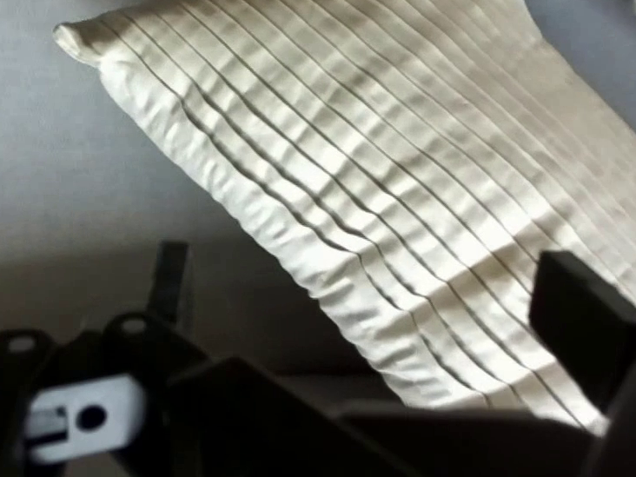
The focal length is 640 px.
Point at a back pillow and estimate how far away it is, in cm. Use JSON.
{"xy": [348, 123], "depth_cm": 31.4}
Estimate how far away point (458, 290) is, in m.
0.30
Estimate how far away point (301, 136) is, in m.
0.32
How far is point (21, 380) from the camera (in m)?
0.10
